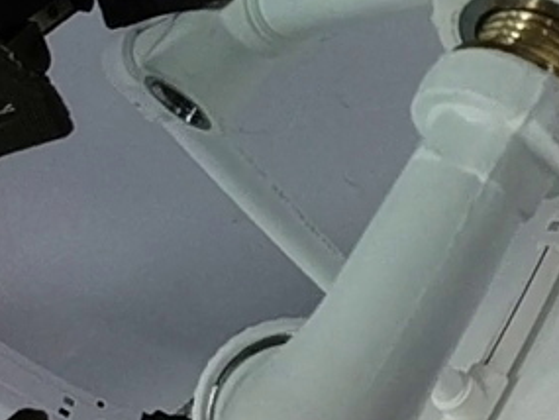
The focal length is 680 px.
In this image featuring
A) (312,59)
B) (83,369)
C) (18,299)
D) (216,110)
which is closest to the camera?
(216,110)

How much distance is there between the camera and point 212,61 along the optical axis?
0.218m

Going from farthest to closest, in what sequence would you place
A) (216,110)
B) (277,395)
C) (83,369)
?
(83,369) → (216,110) → (277,395)

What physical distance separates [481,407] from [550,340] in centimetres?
8.2

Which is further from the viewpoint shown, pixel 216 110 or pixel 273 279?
pixel 273 279

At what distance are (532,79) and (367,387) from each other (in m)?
0.045

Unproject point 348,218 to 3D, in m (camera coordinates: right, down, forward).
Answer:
(0.071, 0.009, 0.695)

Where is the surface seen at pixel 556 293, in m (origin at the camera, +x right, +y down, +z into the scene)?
(0.234, 0.076, 0.544)

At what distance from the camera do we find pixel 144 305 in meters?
0.692

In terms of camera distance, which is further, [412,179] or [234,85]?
[234,85]

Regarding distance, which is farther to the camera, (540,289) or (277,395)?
(540,289)

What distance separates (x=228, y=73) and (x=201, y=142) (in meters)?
0.146

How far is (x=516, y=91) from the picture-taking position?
0.082 metres

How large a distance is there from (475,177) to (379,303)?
0.020 m

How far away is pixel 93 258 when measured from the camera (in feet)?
2.167

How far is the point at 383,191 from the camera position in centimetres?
69.0

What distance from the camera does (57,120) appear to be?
0.162 meters

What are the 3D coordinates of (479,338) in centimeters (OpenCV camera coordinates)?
(17.1, 11.5, 56.7)

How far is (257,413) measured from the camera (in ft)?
0.270

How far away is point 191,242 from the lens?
2.206 feet

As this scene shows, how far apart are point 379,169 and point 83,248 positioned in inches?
12.10

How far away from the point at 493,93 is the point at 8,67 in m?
0.122

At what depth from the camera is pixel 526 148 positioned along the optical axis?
0.275 ft
